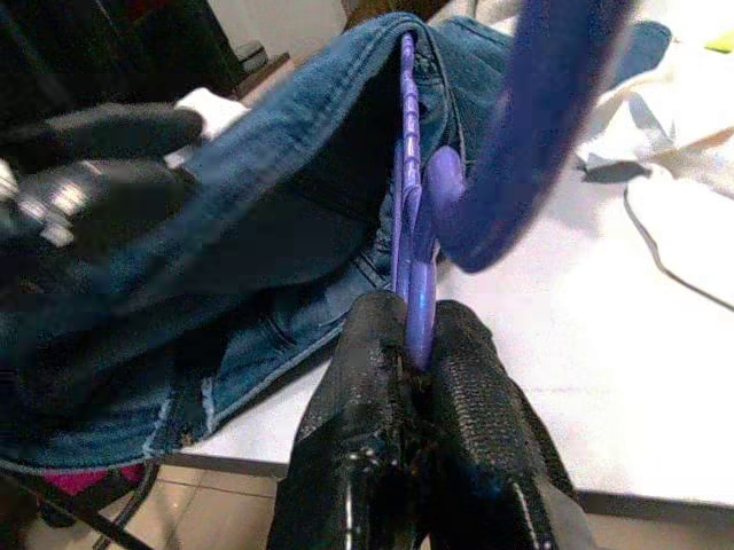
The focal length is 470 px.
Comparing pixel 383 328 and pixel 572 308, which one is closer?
pixel 383 328

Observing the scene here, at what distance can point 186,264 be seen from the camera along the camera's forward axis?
182 millimetres

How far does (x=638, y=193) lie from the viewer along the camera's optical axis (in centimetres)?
23.9

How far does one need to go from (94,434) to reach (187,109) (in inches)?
7.41

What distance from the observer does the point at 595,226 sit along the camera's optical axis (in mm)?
248

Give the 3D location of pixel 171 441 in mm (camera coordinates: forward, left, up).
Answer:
(258, 111, -96)

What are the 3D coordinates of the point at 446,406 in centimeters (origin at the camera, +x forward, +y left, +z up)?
(6.2, -1.1, -1.8)

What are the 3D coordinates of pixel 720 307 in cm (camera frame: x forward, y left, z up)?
(18.5, -14.2, -1.4)

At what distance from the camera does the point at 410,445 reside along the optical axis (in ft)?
0.189

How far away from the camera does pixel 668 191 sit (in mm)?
229

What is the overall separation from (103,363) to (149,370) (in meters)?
0.038

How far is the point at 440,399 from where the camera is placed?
0.211ft

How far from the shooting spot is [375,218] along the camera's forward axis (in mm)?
249

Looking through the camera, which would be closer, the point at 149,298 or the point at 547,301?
the point at 149,298

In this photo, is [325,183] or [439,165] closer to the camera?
[439,165]

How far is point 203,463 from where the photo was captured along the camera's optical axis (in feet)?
0.838

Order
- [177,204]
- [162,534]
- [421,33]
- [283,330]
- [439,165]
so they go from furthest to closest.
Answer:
[162,534], [283,330], [421,33], [177,204], [439,165]

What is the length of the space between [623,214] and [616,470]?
0.454 ft

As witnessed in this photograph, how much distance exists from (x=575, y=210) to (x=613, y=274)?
56 millimetres

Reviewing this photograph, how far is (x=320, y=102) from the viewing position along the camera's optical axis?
18.8 cm

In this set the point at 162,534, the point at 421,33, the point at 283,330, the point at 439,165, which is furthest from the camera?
the point at 162,534

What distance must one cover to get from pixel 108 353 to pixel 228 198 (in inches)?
4.62

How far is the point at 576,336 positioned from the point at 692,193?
0.093 m
